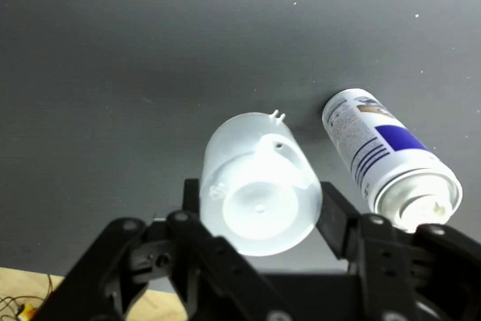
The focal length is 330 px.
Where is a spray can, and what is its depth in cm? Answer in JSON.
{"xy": [391, 156], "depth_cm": 24.9}
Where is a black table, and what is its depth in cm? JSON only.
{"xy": [46, 133], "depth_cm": 44.0}
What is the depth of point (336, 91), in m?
0.376
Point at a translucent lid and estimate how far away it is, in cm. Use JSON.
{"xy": [260, 187], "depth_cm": 15.6}
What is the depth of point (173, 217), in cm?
12.1
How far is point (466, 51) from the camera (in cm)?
34.2
